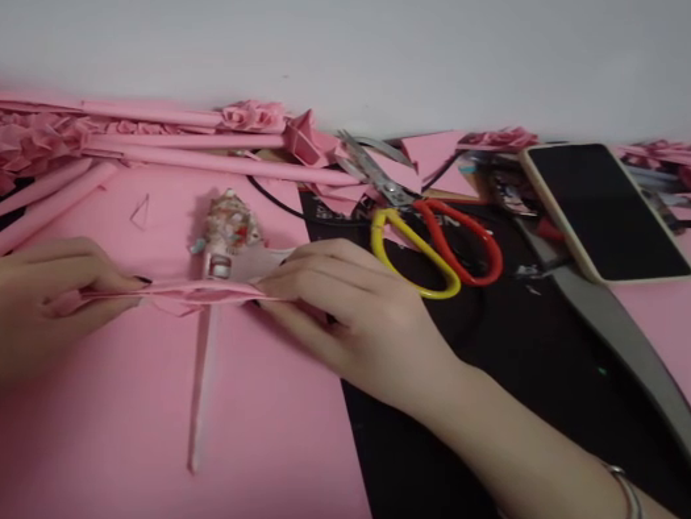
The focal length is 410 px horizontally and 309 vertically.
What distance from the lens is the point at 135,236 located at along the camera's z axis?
282 mm

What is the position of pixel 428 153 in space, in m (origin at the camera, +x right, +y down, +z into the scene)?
(0.083, -0.141, 0.446)

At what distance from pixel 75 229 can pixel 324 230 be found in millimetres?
199

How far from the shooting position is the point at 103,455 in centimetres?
22.6

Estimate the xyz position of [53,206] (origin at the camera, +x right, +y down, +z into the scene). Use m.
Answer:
(-0.206, -0.043, 0.255)

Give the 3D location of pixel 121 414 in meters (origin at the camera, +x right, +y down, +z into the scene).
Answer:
(-0.123, 0.115, 0.237)

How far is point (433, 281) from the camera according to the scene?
1.252 feet

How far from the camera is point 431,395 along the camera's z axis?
250 mm

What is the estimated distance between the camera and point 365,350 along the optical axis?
0.235 meters

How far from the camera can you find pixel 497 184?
47.0 centimetres

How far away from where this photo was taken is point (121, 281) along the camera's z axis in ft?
0.673

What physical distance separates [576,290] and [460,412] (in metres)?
0.229

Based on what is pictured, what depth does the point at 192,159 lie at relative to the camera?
0.330 metres

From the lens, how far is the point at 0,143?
21.9 centimetres

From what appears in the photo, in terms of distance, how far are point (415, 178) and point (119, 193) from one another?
0.278 m
